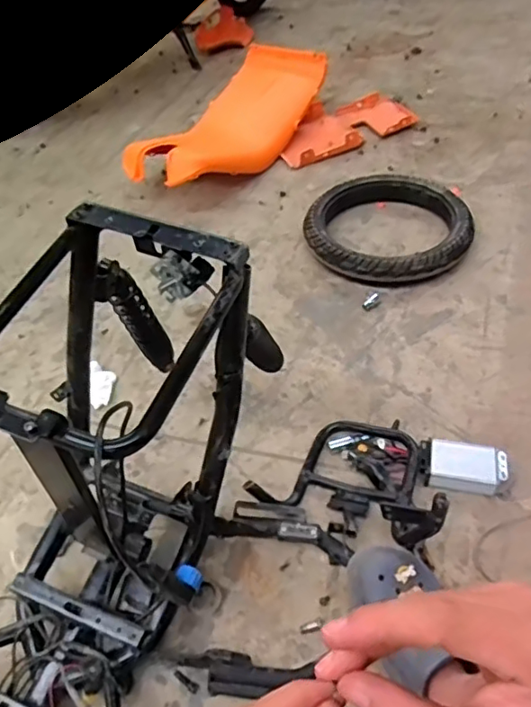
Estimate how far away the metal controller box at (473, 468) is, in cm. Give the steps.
Edge pixels: (429, 462), (509, 474)
Actual size: about 12.7 cm
Size in the image = sqrt((509 - 429)^2 + (474 - 462)^2) = 81 px
Focal length: about 570 px
Depth = focal length * actual size / size in the image = 570 * 12.7 / 81 = 89.4 cm
